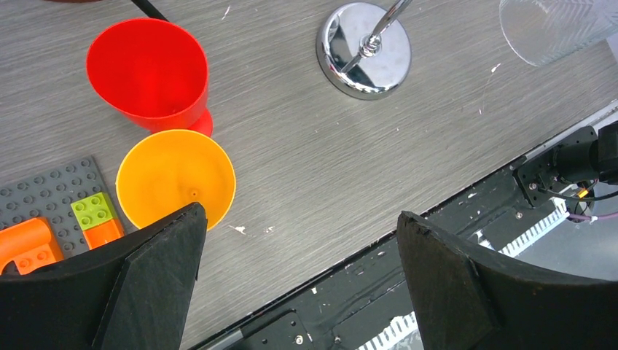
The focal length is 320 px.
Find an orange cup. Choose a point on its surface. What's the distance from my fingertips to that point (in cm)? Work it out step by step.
Where the fingertips would meet: at (302, 214), depth ~ 14.9 cm
Orange cup: at (176, 169), depth ~ 29.7 cm
Ahead = object depth - fingertip depth = 29.7 - 14.9 = 14.8 cm
Right of the fingertips ~ -12.2 cm
Down from the fingertips ~ -2.4 cm
Distance = sqrt(ahead**2 + right**2 + down**2) = sqrt(14.8**2 + (-12.2)**2 + (-2.4)**2) = 19.3 cm
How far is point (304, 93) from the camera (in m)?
0.44
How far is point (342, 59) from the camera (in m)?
0.44
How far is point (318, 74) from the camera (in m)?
0.45
